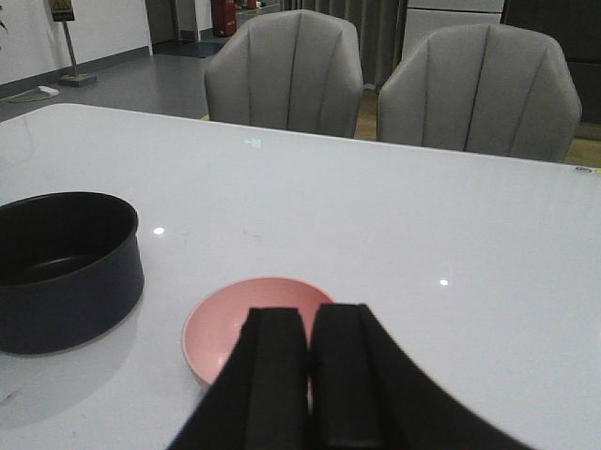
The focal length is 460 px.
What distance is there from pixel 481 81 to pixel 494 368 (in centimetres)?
98.3

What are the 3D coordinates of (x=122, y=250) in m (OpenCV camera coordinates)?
(-0.161, 0.034, 0.427)

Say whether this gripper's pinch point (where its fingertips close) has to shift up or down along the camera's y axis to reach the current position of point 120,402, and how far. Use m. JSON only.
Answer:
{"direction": "down", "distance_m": 0.123}

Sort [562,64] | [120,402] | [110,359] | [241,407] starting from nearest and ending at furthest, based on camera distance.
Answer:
1. [241,407]
2. [120,402]
3. [110,359]
4. [562,64]

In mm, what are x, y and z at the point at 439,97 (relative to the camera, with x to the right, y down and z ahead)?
(375, -313, 1236)

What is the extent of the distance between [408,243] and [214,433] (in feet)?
1.791

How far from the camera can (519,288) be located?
1.697ft

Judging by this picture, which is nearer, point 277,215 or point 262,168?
point 277,215

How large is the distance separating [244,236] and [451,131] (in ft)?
2.813

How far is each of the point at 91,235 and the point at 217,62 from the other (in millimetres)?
944

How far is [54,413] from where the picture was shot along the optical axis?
1.224ft

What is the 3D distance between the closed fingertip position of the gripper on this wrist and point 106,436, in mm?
315

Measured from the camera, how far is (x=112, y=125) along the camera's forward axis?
3.203 ft

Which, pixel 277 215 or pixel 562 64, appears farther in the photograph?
pixel 562 64

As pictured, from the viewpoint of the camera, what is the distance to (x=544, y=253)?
576 millimetres

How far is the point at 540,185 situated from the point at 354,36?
2.527 feet

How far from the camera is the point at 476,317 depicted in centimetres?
47.6

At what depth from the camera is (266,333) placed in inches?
3.89

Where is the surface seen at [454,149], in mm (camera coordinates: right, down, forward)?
(431, -179, 1281)

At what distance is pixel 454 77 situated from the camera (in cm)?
122.2

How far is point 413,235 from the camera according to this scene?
609 millimetres

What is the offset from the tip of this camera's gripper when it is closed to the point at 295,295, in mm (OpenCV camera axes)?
(-5, 44, 313)

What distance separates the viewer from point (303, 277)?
20.84 inches

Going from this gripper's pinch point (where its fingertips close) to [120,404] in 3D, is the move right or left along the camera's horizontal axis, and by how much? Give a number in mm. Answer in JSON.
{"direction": "left", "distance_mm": 148}

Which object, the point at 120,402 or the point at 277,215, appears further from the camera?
the point at 277,215

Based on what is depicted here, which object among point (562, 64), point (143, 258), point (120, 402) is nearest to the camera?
point (120, 402)

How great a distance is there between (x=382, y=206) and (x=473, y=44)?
0.763 metres
